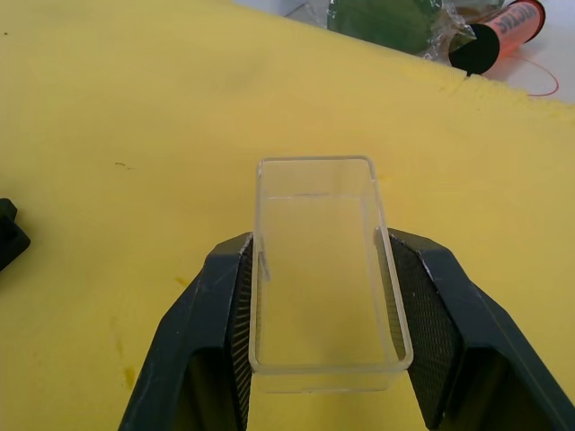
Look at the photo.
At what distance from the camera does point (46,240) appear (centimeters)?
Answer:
It's 16.7 cm away.
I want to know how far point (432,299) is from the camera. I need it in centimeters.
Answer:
About 6.7 cm from the camera.
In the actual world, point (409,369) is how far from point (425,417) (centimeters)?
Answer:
I get 1.0 cm.
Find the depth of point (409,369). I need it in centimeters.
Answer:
The camera is 7.7 cm from point (409,369).
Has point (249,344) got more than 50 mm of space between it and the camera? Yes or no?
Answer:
yes
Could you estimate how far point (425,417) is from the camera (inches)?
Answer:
Estimated at 2.7 in.
